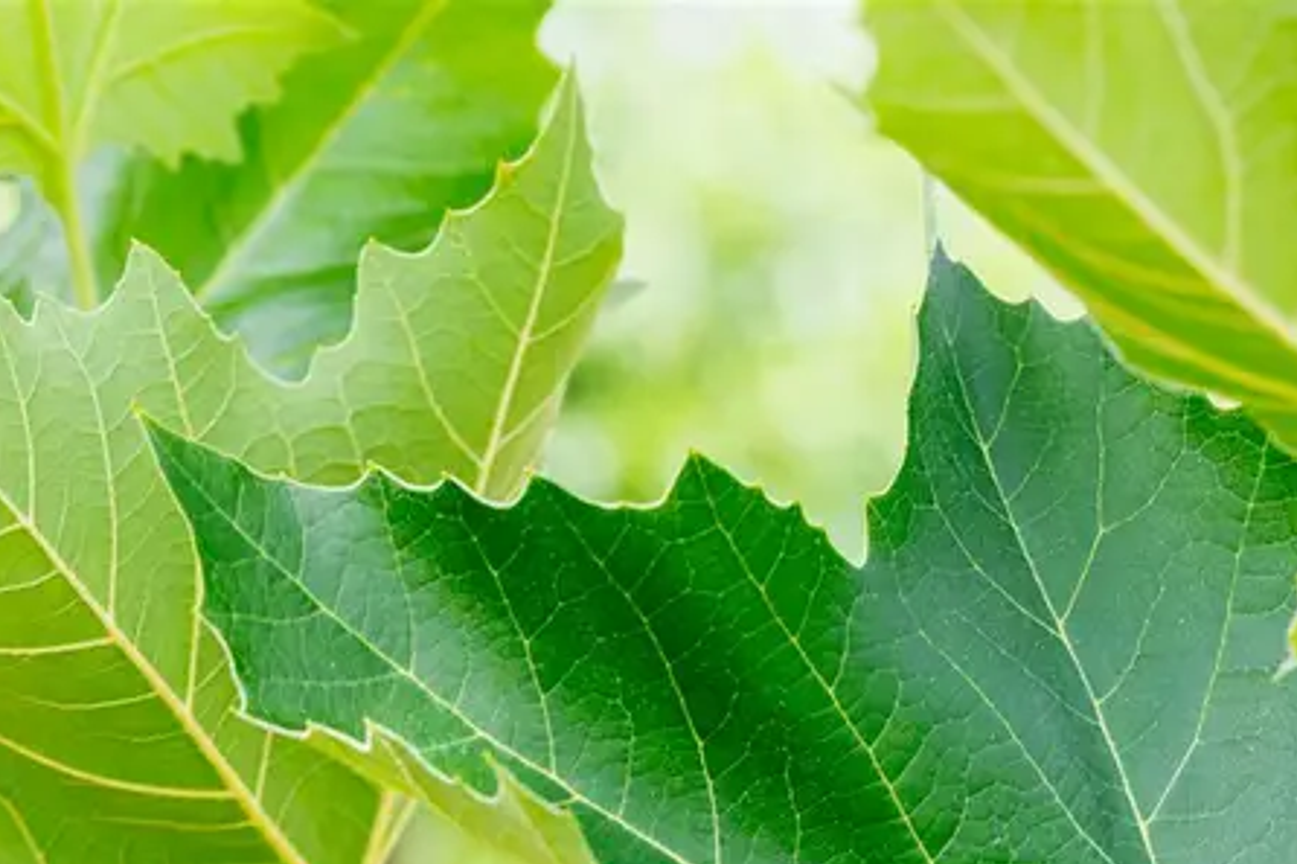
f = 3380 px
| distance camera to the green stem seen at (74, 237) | 462 millimeters. |
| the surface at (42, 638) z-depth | 390 millimeters. |
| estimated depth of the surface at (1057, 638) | 404 millimeters. |
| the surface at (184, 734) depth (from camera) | 399 millimeters. |
